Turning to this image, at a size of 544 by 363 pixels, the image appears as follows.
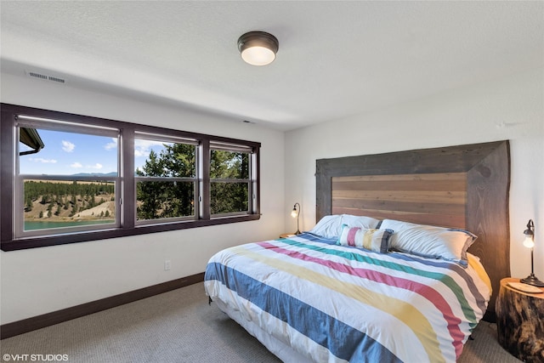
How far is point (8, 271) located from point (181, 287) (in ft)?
5.62

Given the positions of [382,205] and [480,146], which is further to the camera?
[382,205]

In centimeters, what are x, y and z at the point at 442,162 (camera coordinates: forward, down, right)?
(279, -22, 197)

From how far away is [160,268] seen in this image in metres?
3.13

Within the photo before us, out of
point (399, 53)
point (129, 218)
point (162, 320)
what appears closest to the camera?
point (399, 53)

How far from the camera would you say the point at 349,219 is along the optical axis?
3.26 metres

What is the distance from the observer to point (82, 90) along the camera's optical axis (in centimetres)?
262

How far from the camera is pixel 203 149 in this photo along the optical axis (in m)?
3.59

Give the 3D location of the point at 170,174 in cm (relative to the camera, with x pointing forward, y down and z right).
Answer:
(341, -10, -144)

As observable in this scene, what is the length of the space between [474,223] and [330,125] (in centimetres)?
229

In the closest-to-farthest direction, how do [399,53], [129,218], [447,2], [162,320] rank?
[447,2] → [399,53] → [162,320] → [129,218]

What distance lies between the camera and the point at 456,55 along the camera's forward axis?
6.57 feet

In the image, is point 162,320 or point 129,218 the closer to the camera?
point 162,320

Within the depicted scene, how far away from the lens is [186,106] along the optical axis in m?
3.21

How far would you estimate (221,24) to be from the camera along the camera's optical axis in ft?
5.24

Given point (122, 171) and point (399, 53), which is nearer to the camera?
point (399, 53)

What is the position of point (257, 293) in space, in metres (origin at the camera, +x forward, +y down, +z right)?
(1.90, 0.88, -0.11)

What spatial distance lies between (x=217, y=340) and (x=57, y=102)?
2829 mm

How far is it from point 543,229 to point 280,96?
9.33 ft

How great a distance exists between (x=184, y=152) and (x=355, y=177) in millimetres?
2555

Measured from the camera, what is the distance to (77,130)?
264 centimetres

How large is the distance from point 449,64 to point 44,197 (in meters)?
4.15

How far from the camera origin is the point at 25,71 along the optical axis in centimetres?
220
